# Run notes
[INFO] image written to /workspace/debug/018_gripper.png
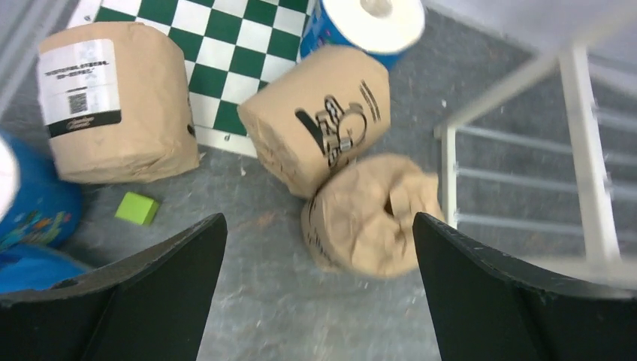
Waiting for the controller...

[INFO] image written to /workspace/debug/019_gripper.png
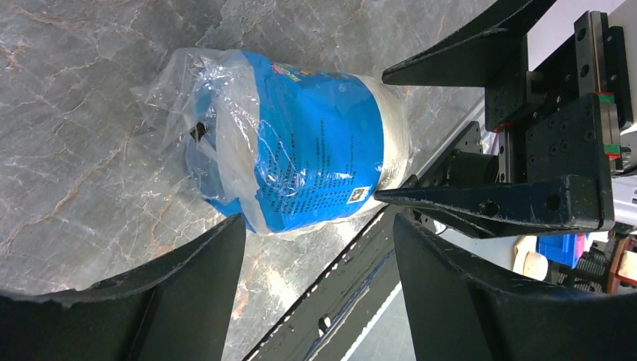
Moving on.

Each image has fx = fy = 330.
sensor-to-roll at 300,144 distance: 17.3 cm
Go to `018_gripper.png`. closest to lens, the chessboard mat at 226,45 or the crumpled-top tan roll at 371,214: the crumpled-top tan roll
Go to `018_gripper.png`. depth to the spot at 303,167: 27.5 cm
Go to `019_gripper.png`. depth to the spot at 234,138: 15.7 cm
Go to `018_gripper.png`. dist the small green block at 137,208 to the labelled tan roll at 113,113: 9.6 cm
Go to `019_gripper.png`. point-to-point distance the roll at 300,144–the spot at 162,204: 12.4 cm
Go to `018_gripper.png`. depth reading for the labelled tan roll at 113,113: 24.2 cm
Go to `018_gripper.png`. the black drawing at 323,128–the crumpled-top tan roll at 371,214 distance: 8.5 cm
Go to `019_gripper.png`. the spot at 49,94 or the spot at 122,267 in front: the spot at 49,94
